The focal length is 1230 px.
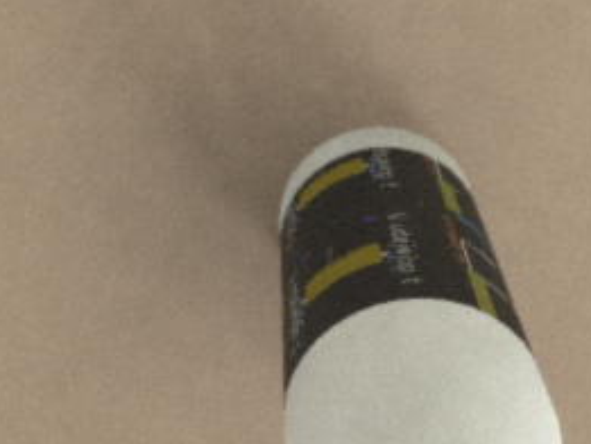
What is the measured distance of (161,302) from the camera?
1.178ft

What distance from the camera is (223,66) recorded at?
33.0 centimetres

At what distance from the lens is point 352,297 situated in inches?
10.03

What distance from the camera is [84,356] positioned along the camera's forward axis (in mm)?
366

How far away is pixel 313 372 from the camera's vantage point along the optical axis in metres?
0.243

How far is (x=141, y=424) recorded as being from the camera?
0.377 m
